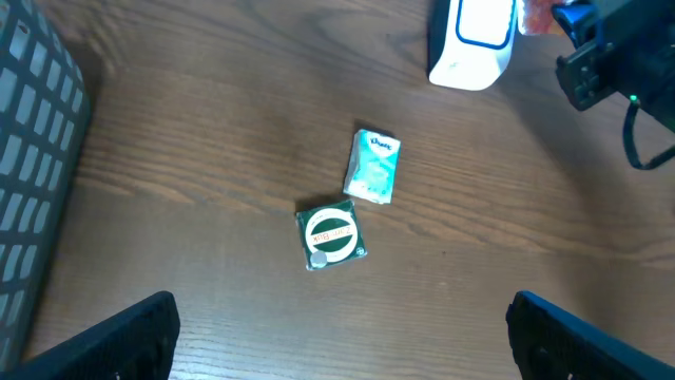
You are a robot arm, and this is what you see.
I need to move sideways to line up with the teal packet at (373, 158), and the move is 0.04 meters to the right.
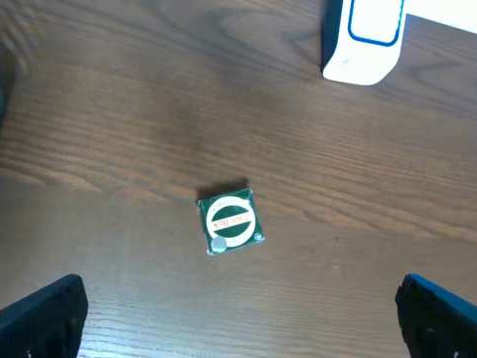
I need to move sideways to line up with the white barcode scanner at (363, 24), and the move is 0.15 meters to the right.
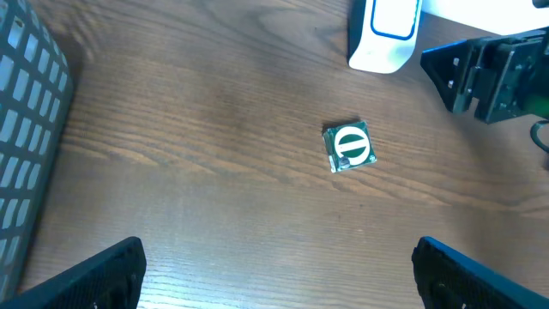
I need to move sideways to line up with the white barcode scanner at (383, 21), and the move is 0.15 meters to the right.
